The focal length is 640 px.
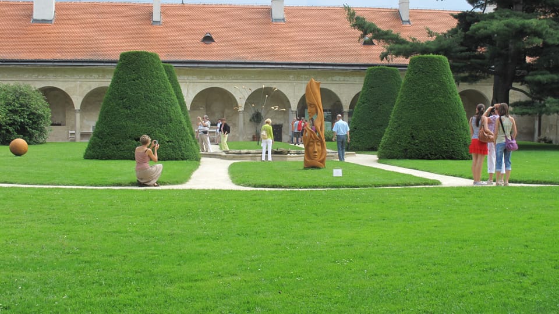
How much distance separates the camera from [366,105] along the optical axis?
26.3 m

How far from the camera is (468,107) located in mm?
42844

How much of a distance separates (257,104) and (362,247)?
3474cm

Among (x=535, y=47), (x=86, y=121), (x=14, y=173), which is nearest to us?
(x=14, y=173)

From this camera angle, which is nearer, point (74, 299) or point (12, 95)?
point (74, 299)

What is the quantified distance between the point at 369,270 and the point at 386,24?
37.9 meters

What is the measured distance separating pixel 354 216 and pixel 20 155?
591 inches

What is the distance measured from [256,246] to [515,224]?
11.0 ft

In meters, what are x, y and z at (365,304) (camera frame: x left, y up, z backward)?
(-0.67, -1.15, -5.01)

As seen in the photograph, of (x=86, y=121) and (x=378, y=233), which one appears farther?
(x=86, y=121)

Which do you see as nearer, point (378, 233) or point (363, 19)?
point (378, 233)

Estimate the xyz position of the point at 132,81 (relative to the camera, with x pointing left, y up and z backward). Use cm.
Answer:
(442, 228, -1933)

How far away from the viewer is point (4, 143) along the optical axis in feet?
96.7

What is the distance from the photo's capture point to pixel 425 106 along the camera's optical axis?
20516 mm

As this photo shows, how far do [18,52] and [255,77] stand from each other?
528 inches

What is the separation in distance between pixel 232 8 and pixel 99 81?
11.0 m

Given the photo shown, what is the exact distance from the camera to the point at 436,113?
20422 mm

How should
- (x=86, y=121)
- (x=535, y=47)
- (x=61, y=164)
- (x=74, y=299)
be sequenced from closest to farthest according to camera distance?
(x=74, y=299), (x=61, y=164), (x=535, y=47), (x=86, y=121)

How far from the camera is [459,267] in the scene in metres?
5.91

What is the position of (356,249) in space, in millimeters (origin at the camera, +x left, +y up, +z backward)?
(-791, -959, -6645)

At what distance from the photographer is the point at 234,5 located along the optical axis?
4341 cm

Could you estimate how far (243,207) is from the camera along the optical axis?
9.41 metres

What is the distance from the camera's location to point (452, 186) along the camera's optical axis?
40.6ft
